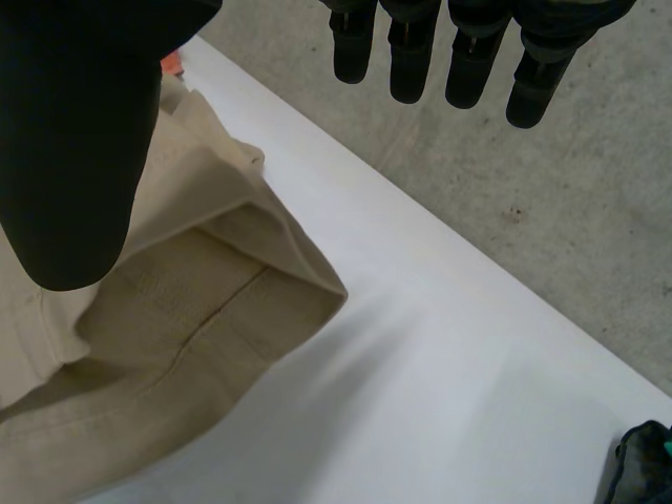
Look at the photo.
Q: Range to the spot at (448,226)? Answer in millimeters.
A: 633 mm.
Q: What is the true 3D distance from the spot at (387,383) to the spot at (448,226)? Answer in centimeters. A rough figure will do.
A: 39 cm.
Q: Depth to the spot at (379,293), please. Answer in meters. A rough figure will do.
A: 0.37 m.
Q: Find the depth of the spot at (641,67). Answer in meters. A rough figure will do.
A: 0.48 m.
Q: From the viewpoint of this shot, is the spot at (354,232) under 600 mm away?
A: Yes.
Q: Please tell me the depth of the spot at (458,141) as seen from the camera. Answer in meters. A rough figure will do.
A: 0.60 m.
